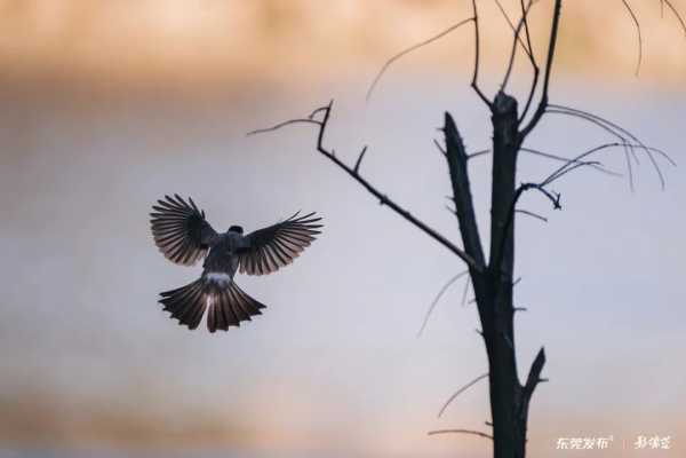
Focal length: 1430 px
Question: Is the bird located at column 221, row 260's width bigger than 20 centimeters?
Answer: Yes

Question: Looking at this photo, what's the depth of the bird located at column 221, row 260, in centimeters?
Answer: Roughly 227.9 centimeters

